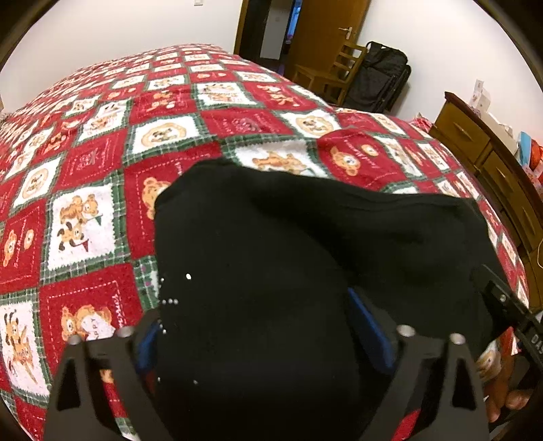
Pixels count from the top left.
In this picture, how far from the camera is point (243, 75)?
35.8 centimeters
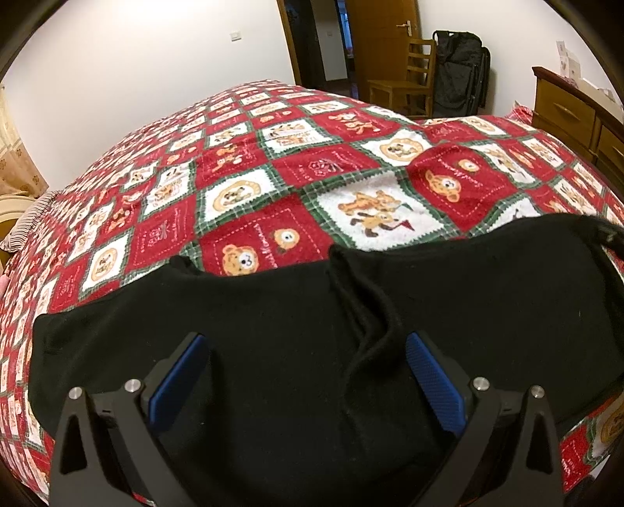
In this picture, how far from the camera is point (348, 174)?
19.0 centimeters
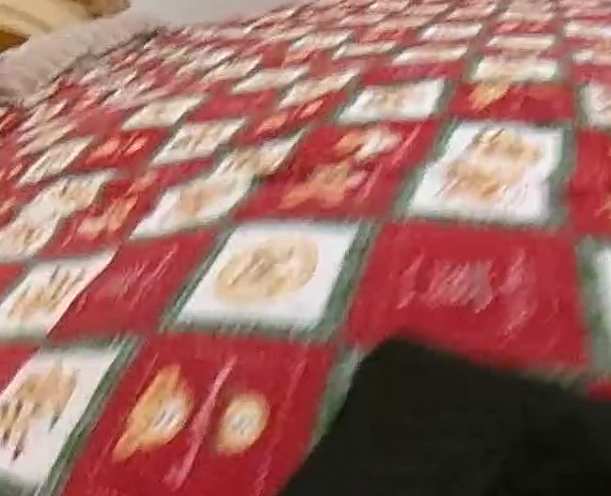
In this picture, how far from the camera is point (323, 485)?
14.3 centimeters
